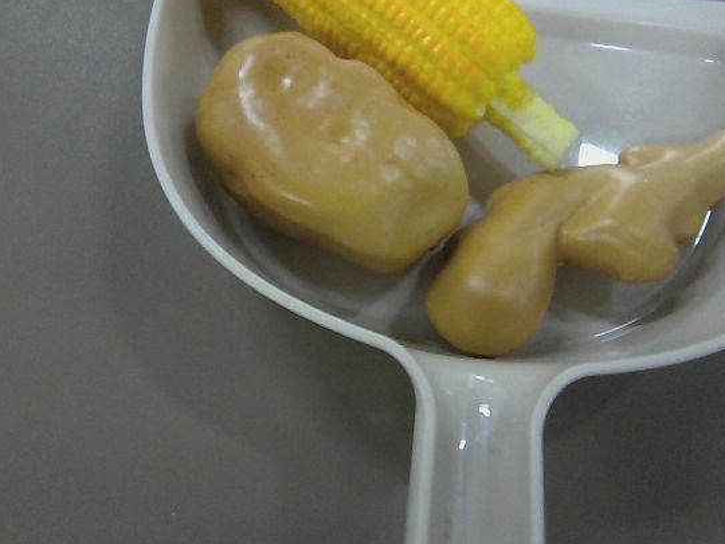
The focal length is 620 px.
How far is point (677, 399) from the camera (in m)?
0.221
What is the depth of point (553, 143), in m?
0.209
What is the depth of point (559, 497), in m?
0.213
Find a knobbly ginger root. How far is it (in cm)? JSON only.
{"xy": [615, 219], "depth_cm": 20.1}
